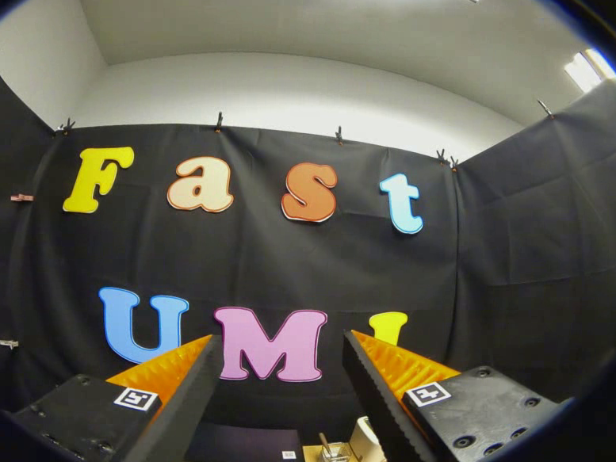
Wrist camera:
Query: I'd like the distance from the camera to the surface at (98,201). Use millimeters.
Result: 676 mm.
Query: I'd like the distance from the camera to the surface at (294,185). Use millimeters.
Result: 857 mm.
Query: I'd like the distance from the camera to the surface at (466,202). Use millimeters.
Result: 996 mm.
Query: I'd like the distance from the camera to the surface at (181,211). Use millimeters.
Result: 750 mm.
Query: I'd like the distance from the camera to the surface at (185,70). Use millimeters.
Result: 1458 mm.
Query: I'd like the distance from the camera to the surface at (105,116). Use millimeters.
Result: 1238 mm.
